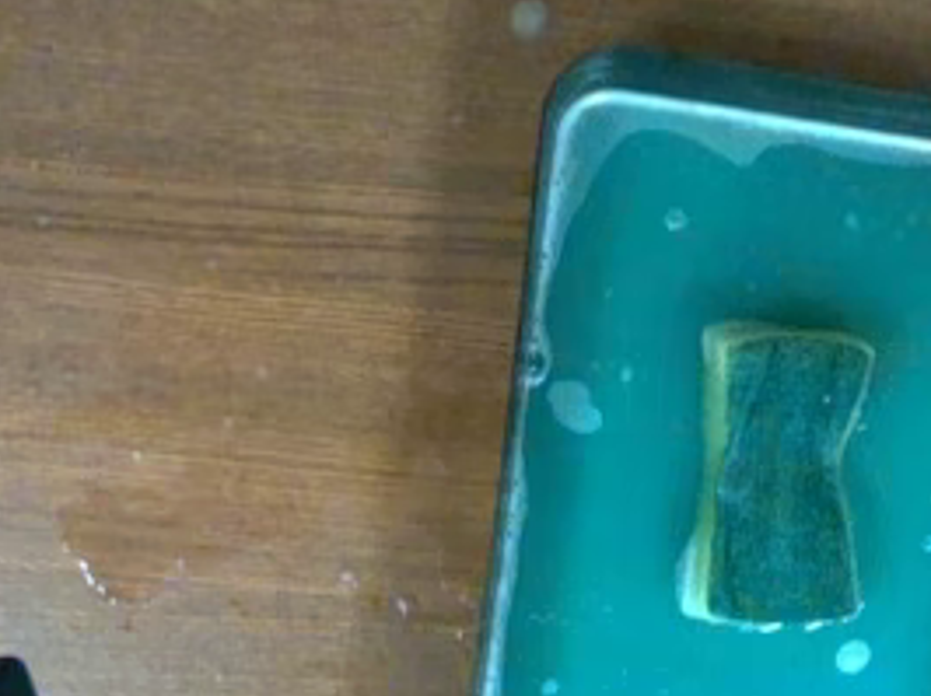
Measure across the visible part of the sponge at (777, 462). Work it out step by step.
True size ~ 9.6 cm
Opposite edges: (768, 625), (785, 329)
Apparent size = sqrt((785 - 768)**2 + (625 - 329)**2) = 296 px
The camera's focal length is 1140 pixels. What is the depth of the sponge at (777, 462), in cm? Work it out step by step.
Depth = focal length * true size / apparent size = 1140 * 9.6 / 296 = 37.0 cm
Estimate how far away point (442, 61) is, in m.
0.38
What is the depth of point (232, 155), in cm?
37.1
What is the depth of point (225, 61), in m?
0.37
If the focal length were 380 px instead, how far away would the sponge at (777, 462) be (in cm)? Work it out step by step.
Depth = focal length * true size / apparent size = 380 * 9.6 / 296 = 12.3 cm
